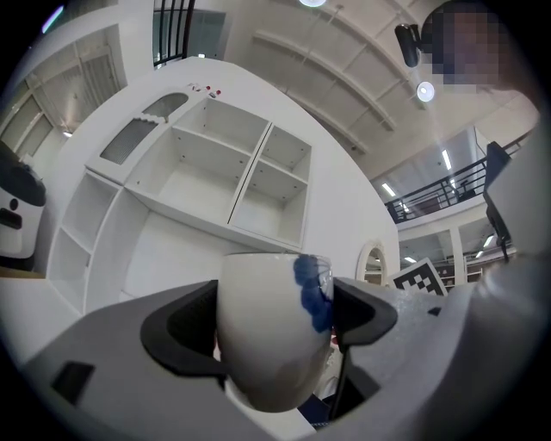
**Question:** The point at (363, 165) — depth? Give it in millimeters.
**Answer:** The depth is 4681 mm.

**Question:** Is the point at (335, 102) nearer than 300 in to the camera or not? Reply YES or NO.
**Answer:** YES

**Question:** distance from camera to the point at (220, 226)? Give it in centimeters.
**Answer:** 41.1 cm.

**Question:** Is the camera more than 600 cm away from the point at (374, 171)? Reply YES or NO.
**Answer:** NO

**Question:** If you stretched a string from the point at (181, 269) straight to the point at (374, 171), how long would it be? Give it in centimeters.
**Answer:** Close to 600.9 cm.

